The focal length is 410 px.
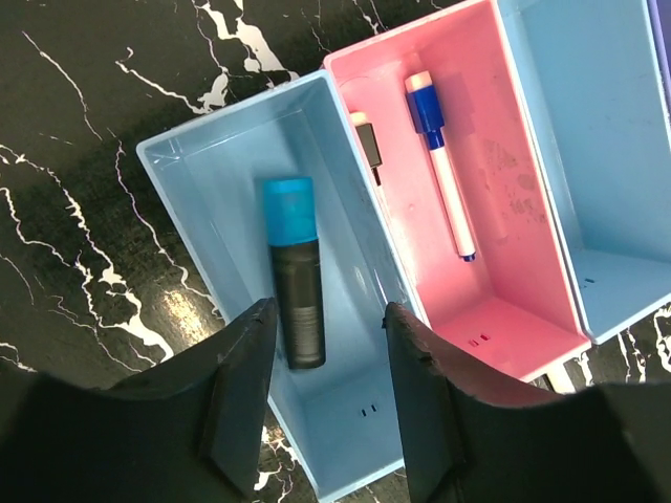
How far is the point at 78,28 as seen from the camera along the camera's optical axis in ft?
0.623

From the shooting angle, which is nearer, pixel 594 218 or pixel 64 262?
pixel 64 262

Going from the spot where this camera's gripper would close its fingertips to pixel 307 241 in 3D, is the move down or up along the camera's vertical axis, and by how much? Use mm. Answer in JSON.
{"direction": "up", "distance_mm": 26}

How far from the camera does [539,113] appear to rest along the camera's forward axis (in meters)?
0.251

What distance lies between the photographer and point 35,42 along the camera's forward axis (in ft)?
0.613

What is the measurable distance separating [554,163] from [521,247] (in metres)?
0.083

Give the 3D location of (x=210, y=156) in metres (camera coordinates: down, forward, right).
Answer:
(-0.051, 0.210, -0.065)

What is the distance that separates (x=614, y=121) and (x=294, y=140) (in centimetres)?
17.1

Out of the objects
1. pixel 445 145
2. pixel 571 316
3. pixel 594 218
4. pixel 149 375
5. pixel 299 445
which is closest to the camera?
pixel 149 375

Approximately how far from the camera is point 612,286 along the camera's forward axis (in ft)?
0.745

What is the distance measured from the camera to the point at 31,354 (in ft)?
0.686

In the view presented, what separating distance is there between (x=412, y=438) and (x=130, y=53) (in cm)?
21.0

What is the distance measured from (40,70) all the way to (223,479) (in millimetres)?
206

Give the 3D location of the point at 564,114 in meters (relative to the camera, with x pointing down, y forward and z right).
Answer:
(-0.085, 0.243, 0.137)

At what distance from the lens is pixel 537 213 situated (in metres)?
0.190

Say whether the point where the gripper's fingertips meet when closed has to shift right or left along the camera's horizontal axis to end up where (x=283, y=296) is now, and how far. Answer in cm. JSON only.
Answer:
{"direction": "left", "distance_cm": 2.7}

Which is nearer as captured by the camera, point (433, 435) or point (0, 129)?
point (433, 435)

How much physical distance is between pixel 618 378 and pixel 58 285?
1.259 feet

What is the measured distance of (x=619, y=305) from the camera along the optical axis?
21.1 cm

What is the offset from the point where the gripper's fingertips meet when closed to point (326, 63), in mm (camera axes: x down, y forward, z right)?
(-90, 1, -2)

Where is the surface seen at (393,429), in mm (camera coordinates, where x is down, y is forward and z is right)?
(85, 200, 28)

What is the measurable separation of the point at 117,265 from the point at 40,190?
50 millimetres

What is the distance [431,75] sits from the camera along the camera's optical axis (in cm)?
21.9

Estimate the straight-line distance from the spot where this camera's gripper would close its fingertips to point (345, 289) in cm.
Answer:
9.0

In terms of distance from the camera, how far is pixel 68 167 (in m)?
0.199

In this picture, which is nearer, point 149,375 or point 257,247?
point 149,375

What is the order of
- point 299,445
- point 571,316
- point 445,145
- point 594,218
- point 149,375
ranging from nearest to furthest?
point 149,375
point 299,445
point 571,316
point 445,145
point 594,218
